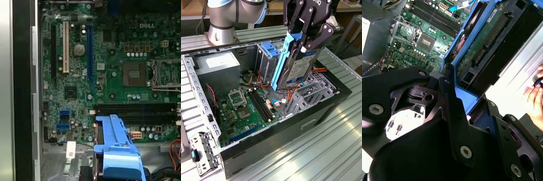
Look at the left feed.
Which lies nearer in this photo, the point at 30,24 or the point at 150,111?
the point at 30,24

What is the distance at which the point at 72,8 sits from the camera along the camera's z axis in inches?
17.19

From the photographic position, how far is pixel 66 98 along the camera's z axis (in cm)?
44.6

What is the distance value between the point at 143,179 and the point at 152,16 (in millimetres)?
367

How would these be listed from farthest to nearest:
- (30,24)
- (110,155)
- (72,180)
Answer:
(72,180) > (30,24) > (110,155)

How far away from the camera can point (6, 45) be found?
1.500ft

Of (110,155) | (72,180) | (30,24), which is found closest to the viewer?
(110,155)

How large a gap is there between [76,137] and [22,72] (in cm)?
19.7

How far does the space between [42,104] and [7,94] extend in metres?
0.073

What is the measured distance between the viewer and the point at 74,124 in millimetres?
440

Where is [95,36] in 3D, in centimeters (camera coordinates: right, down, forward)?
(0.9, -9.4, 44.2)

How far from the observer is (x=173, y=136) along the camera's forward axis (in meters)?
0.454

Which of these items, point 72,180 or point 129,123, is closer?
point 72,180

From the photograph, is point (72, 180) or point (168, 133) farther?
point (168, 133)

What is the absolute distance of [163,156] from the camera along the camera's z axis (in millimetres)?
467

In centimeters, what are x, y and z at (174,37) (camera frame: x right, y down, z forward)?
(14.7, -9.2, 44.3)

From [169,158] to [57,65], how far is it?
0.850ft

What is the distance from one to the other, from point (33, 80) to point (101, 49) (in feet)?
0.598

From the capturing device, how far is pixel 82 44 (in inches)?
17.27

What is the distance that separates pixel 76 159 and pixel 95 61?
16.5cm

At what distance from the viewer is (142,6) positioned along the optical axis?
0.368 meters

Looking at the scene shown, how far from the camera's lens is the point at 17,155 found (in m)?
0.294

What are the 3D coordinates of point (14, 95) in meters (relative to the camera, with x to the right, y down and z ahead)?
(-0.084, 0.006, 0.290)
